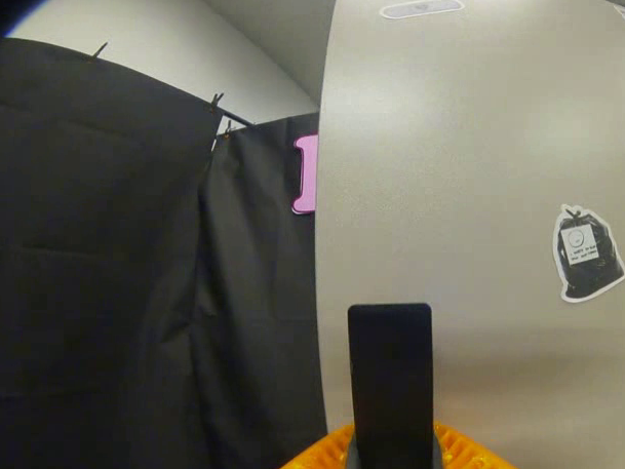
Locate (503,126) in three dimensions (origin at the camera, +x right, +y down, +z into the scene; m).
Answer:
(0.105, -0.077, 0.165)

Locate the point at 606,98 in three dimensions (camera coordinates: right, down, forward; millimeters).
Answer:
(185, -122, 146)

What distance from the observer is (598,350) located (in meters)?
0.116

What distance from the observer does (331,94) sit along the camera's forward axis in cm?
20.9

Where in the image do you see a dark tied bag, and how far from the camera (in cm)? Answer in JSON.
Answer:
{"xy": [587, 253], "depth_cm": 13.2}

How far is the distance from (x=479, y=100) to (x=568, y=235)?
109mm

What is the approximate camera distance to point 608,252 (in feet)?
0.418

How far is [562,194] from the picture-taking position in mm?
144

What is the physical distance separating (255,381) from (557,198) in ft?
3.434

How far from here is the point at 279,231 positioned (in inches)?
40.33

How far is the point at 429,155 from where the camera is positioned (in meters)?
0.177

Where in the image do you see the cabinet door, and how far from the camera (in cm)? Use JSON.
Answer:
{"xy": [515, 156], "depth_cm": 15.8}

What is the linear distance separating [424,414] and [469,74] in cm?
22.7

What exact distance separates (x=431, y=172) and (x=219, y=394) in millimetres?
1111

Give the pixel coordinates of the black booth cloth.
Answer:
(74, 310)

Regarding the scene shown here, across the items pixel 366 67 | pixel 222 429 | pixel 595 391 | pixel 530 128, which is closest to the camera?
pixel 595 391

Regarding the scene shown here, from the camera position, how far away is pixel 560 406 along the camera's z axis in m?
0.115

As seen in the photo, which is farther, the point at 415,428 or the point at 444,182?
the point at 444,182

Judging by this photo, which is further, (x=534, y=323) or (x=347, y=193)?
(x=347, y=193)

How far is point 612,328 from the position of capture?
116 millimetres
